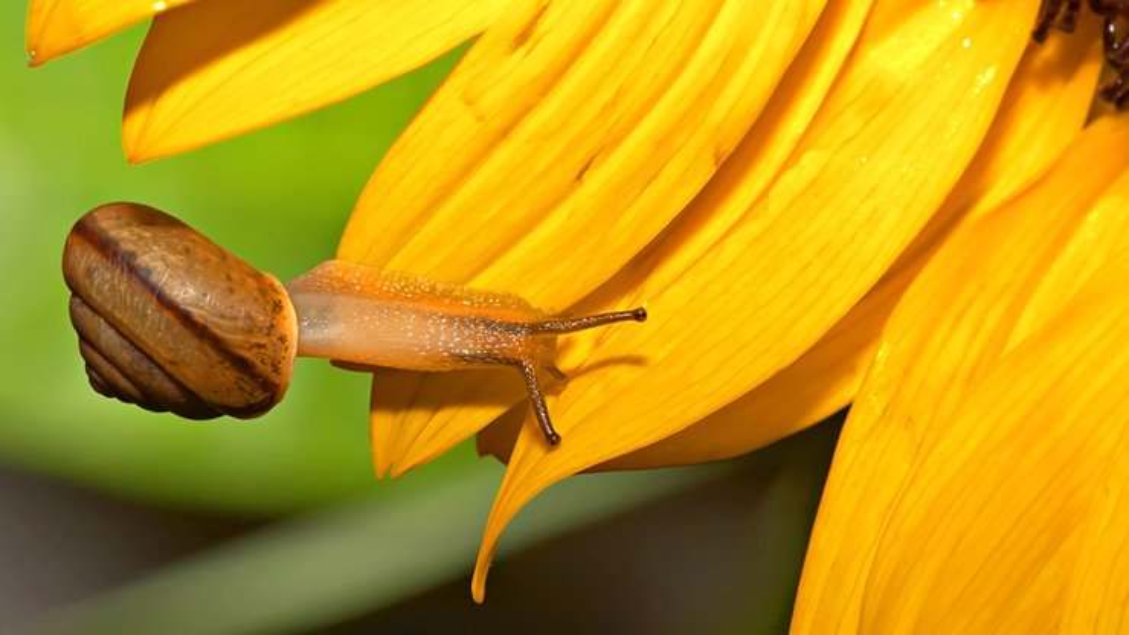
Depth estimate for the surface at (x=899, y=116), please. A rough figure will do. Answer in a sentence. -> From where the picture was taken, the surface at (x=899, y=116) is about 14 cm away.
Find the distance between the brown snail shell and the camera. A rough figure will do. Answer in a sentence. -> In this image, the depth of the brown snail shell is roughly 14 cm.
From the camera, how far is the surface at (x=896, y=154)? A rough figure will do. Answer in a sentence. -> The distance from the camera to the surface at (x=896, y=154) is 14 cm.
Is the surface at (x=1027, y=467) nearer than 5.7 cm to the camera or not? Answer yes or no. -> No
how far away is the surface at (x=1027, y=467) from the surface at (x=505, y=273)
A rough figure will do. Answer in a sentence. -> The distance from the surface at (x=505, y=273) to the surface at (x=1027, y=467) is 3 cm.
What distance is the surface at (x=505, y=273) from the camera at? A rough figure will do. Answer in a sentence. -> The distance between the camera and the surface at (x=505, y=273) comes out to 14 cm.
